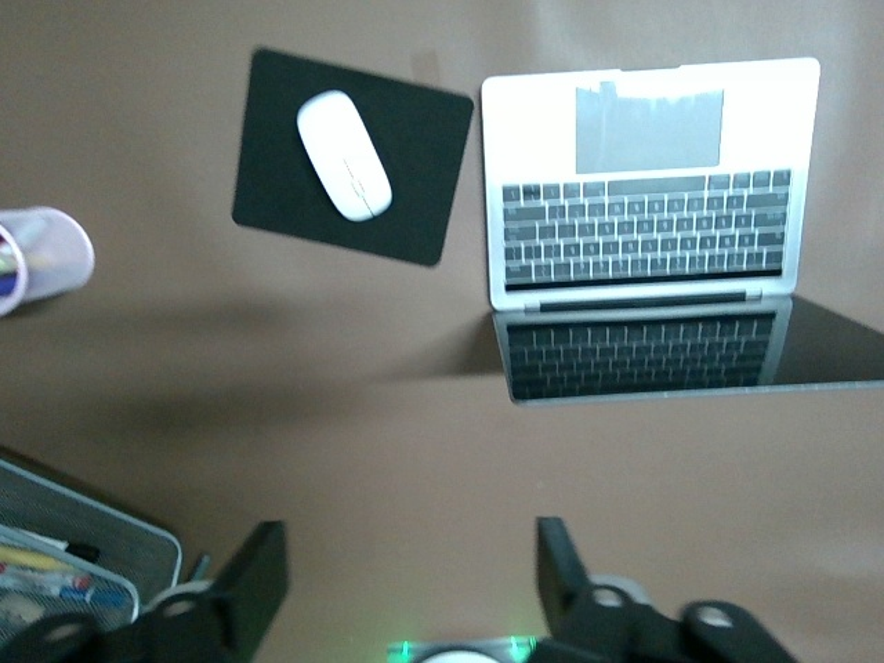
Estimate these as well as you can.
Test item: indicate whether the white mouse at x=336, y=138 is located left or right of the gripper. It's left for the white mouse at x=336, y=138.
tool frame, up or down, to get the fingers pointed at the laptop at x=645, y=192 In the gripper's own frame, the vertical direction toward the laptop at x=645, y=192 is up.
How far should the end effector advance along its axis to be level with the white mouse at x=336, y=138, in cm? I'd say 33.0 centimeters.
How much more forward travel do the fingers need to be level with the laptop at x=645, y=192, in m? The laptop at x=645, y=192: 0.351 meters.
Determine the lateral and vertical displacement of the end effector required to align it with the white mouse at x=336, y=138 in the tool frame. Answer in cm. Move the gripper 8.8 centimeters to the left and 21.1 centimeters up.
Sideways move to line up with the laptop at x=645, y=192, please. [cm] 19.6 centimeters to the right or so.
